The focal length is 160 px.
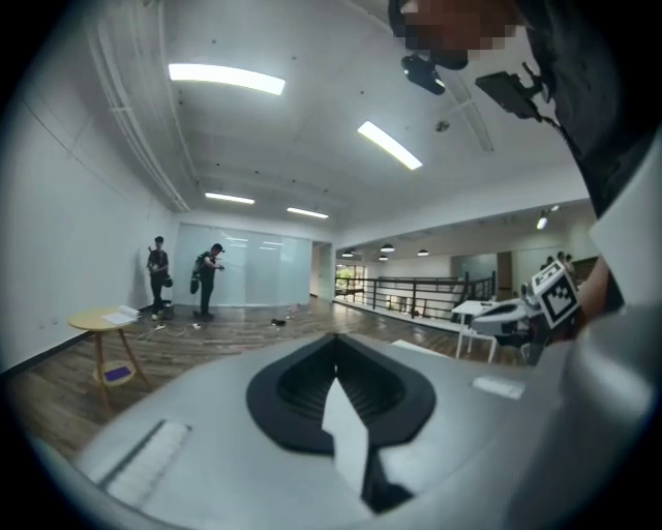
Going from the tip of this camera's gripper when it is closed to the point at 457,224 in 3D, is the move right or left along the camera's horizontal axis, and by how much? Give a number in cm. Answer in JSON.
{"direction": "right", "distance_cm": 237.4}

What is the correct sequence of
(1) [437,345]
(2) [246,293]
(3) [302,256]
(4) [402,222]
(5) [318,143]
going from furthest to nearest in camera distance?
(3) [302,256] → (2) [246,293] → (4) [402,222] → (5) [318,143] → (1) [437,345]

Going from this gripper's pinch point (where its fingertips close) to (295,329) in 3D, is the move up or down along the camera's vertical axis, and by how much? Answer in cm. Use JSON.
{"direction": "down", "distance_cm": 119.6}

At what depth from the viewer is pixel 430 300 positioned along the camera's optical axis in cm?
346.4

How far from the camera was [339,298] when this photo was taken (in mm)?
5536

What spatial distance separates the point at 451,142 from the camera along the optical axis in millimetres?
2078

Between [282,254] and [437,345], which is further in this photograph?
[282,254]

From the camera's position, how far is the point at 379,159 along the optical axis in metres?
3.02

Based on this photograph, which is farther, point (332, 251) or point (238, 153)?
point (332, 251)

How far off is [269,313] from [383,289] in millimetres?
3276

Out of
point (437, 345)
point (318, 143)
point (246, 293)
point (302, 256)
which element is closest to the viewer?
point (437, 345)

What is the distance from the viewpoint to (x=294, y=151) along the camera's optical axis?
2.85 meters

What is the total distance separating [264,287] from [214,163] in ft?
11.68

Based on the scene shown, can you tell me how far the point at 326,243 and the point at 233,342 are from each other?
4.46 meters

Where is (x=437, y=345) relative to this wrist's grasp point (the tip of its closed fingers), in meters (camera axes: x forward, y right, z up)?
(1.935, 1.623, -1.251)

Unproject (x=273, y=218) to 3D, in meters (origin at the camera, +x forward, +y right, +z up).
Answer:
(4.672, -1.879, 1.374)

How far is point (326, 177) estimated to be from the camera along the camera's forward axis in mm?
3789

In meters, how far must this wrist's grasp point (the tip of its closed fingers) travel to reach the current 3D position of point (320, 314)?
4.08

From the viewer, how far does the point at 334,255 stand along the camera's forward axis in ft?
18.73

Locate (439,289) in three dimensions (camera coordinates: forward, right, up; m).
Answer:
(3.565, 2.712, -0.689)

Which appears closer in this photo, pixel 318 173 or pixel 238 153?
pixel 238 153

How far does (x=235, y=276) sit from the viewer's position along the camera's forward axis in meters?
4.01

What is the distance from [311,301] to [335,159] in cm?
444.7

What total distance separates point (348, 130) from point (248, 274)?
427.6 cm

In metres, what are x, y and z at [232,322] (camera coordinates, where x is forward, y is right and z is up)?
(2.712, -2.017, -1.198)

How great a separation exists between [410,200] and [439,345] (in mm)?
3064

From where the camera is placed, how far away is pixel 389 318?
11.931ft
